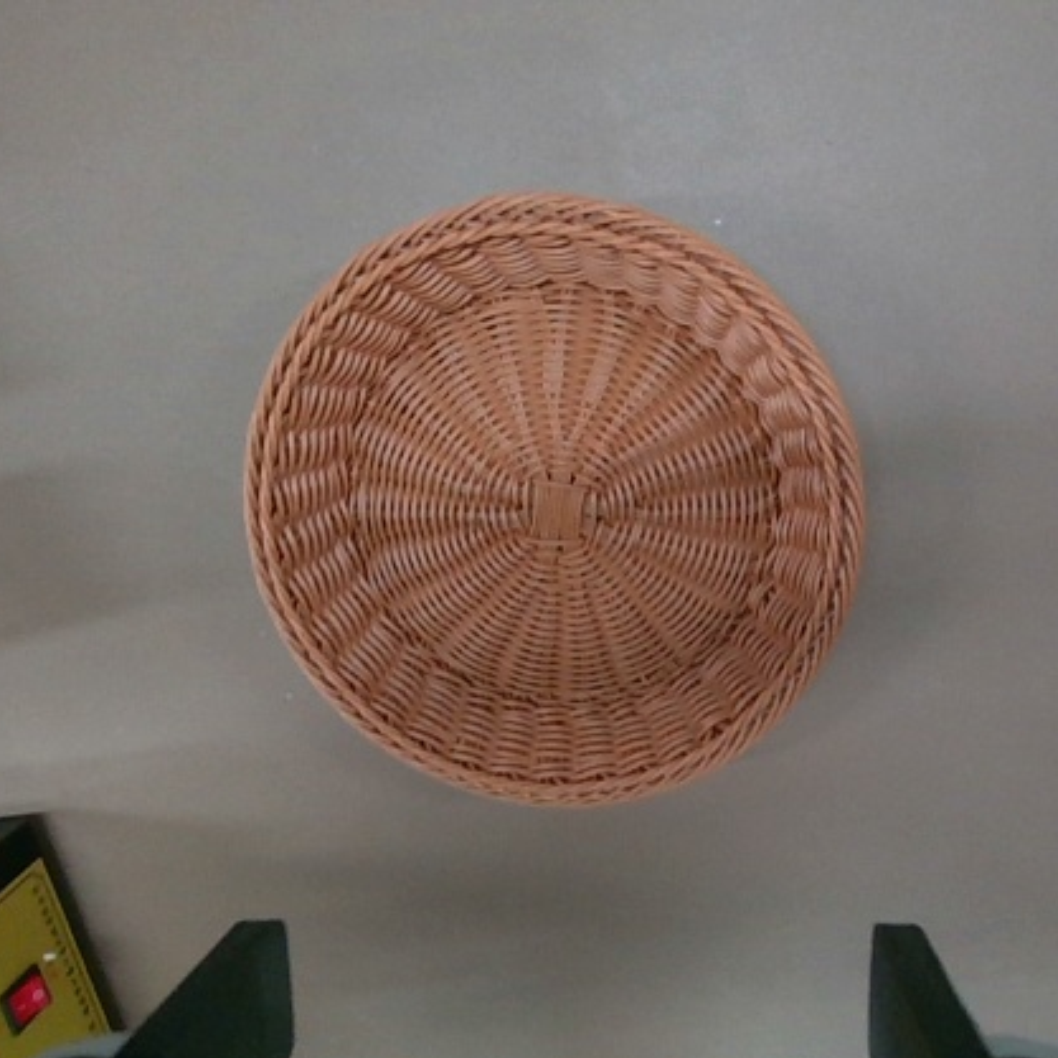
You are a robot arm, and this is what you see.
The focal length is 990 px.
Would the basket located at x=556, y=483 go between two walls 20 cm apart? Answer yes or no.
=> no
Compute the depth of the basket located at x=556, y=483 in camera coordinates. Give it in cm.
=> 49.3
